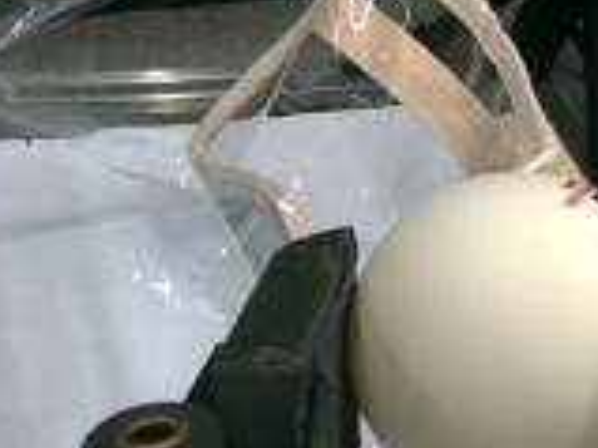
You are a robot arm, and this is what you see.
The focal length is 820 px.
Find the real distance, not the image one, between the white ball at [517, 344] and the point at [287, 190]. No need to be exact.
15 inches
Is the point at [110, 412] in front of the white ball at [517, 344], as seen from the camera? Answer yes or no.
No
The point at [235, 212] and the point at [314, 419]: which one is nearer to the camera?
The point at [314, 419]
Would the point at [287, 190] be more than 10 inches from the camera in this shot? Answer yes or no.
Yes
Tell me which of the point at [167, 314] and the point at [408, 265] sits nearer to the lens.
The point at [408, 265]
